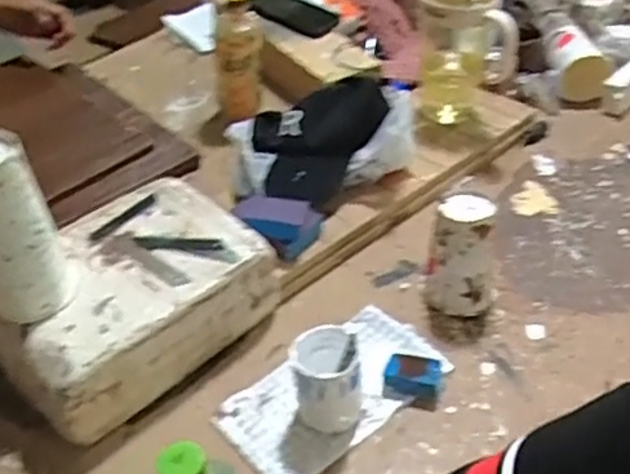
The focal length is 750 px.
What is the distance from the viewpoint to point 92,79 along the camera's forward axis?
4.112 feet

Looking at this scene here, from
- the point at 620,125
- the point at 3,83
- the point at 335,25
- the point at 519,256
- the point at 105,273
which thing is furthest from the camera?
the point at 335,25

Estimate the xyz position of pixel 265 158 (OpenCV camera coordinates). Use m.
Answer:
(-0.063, -0.100, 0.945)

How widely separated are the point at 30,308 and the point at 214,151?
0.468 meters

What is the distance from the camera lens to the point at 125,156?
108.4 cm

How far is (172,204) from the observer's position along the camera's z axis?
85.8 centimetres

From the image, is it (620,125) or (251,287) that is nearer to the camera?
(251,287)

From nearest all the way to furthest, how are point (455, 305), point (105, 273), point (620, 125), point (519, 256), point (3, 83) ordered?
1. point (105, 273)
2. point (455, 305)
3. point (519, 256)
4. point (3, 83)
5. point (620, 125)

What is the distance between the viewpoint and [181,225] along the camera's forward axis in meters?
0.830

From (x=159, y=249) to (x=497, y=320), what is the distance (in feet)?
1.259

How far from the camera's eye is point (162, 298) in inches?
28.79

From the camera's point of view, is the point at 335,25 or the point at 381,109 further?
the point at 335,25

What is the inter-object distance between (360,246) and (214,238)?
0.719ft

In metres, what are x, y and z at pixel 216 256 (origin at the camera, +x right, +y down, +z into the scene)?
(-0.104, 0.020, 0.787)

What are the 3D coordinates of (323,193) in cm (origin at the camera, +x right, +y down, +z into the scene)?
(1.1, -5.6, 94.3)

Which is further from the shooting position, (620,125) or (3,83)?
(620,125)

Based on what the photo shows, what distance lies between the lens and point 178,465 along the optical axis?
46.2 cm

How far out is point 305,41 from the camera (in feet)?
4.236

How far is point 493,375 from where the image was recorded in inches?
30.62

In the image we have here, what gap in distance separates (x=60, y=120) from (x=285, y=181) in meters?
0.390

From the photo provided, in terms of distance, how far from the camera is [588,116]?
1221 millimetres

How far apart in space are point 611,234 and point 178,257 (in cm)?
55.8

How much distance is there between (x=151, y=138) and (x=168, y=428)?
1.602ft
